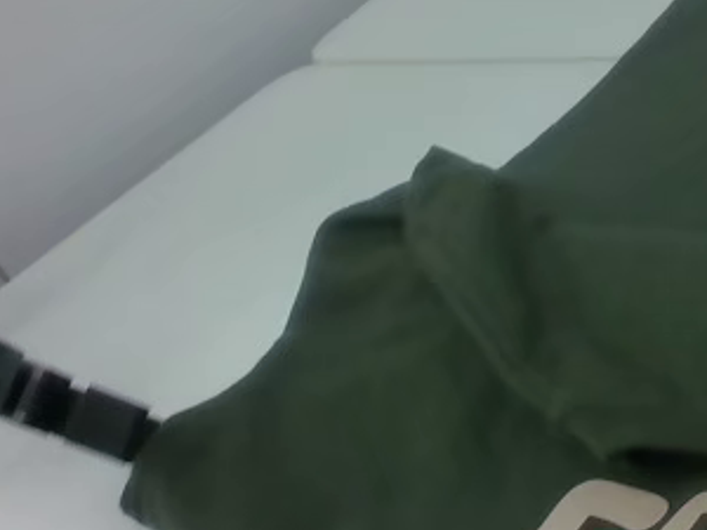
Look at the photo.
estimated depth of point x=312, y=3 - 94 cm
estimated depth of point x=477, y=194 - 51 cm
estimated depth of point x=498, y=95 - 68 cm
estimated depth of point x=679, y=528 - 35 cm
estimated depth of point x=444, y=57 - 76 cm
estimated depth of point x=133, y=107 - 89 cm
